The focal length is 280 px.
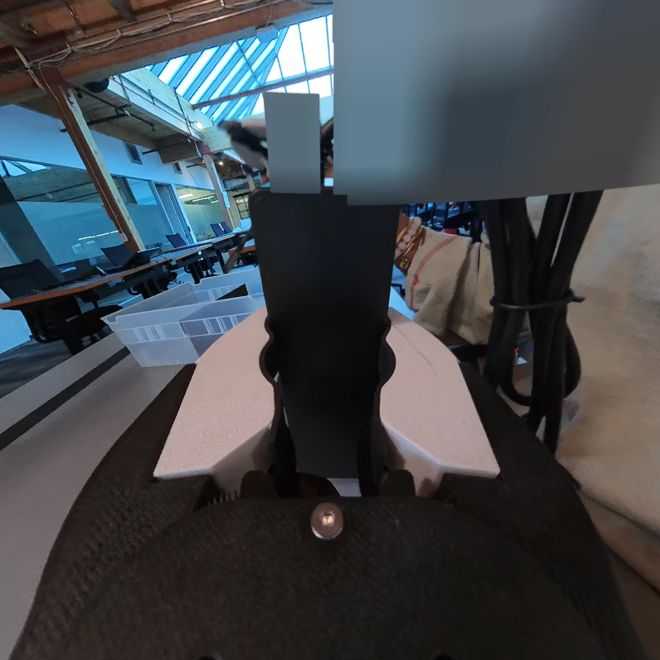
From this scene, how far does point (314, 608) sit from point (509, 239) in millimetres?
97

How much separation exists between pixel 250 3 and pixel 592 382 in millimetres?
4823

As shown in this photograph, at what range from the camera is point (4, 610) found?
17.3 cm

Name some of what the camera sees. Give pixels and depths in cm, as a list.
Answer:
- canvas bag [442, 285]: 32.8 cm
- black USB hub [327, 285]: 10.0 cm

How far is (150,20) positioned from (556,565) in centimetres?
509.4

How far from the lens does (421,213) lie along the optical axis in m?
2.784

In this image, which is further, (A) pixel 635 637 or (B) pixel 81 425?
(B) pixel 81 425

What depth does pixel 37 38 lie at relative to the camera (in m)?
3.174

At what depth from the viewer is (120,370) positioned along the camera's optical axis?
49.9 cm

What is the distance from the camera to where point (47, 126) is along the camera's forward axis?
450.4 centimetres

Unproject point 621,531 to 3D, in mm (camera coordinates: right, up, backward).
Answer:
(143, -99, -135)

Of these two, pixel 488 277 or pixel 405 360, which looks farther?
pixel 488 277

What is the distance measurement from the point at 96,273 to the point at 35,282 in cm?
59.2

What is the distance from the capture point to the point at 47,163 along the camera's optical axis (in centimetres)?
437.3

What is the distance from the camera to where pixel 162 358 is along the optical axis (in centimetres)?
46.5

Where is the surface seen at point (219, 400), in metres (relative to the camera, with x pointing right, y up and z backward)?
(-0.031, -0.020, -0.078)

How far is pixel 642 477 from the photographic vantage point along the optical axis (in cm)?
13.0
